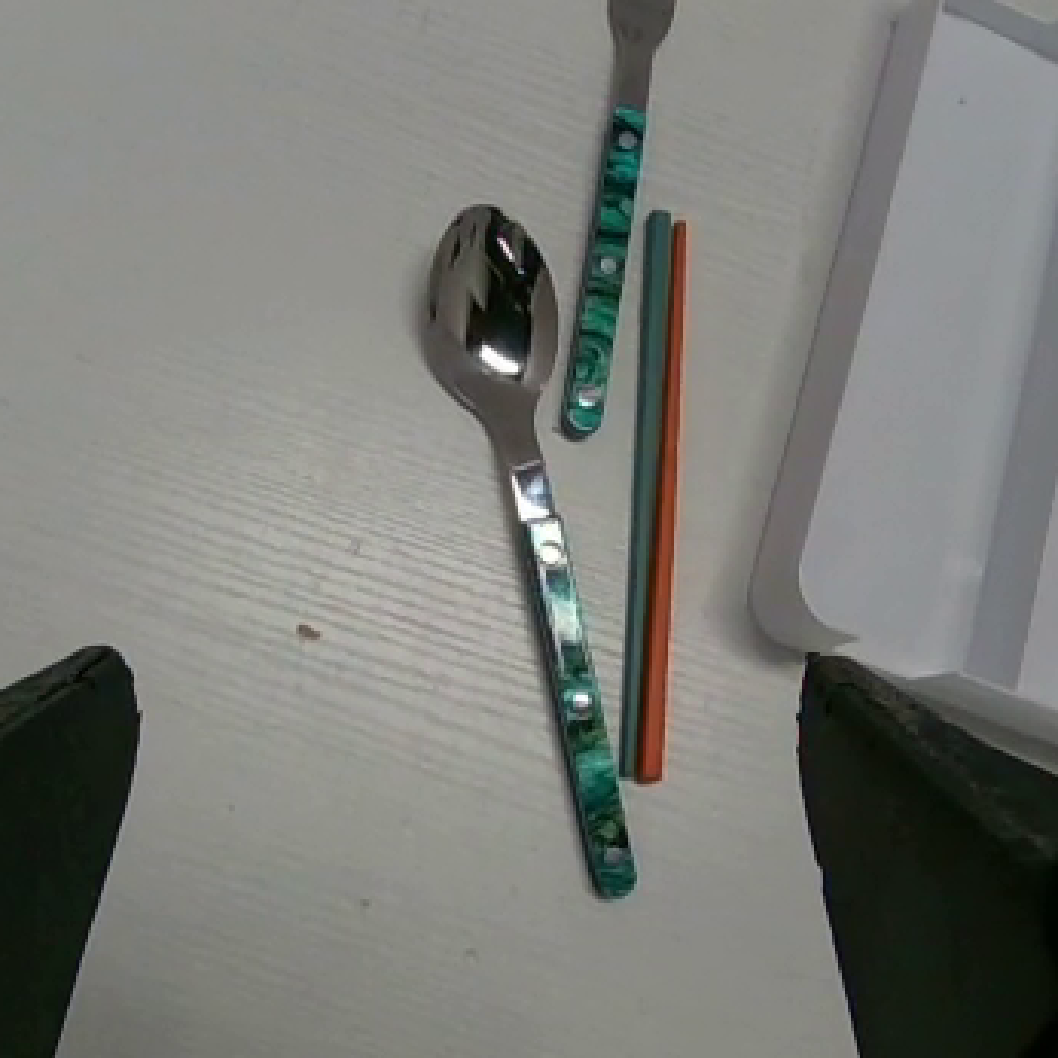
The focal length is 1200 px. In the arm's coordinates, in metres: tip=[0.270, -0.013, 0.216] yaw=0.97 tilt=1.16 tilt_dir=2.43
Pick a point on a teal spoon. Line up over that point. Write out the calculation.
Teal spoon: at (544, 562)
Spot straight below the gripper: (307, 778)
Offset right in the image ≈ 0.068 m
Offset up in the image ≈ 0.066 m
Image right, in the arm's axes = (cos(yaw), sin(yaw)) = (cos(0.97), sin(0.97)) = (0.565, 0.825)
Image up, in the arm's axes = (-sin(yaw), cos(yaw)) = (-0.825, 0.565)
Move = offset right × image right + offset up × image up = 0.068 × (0.565, 0.825) + 0.066 × (-0.825, 0.565) = (-0.016, 0.093) m
Target = tip + move = (0.270, -0.013) + (-0.016, 0.093) = (0.254, 0.080) m
Distance to move = √((-0.016)² + 0.093²) = 0.094 m
Lined up before moving (within 0.02 m)? 0.094 ≥ 0.02, so no
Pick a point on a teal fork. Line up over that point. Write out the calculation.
Teal fork: at (626, 166)
Spot straight below the gripper: (307, 778)
Offset right in the image ≈ 0.096 m
Offset up in the image ≈ 0.204 m
Image right, in the arm's axes = (cos(yaw), sin(yaw)) = (cos(0.97), sin(0.97)) = (0.565, 0.825)
Image up, in the arm's axes = (-sin(yaw), cos(yaw)) = (-0.825, 0.565)
Move = offset right × image right + offset up × image up = 0.096 × (0.565, 0.825) + 0.204 × (-0.825, 0.565) = (-0.114, 0.194) m
Target = tip + move = (0.270, -0.013) + (-0.114, 0.194) = (0.156, 0.181) m
Distance to move = √((-0.114)² + 0.194²) = 0.225 m
Lined up before moving (within 0.02 m)? 0.225 ≥ 0.02, so no
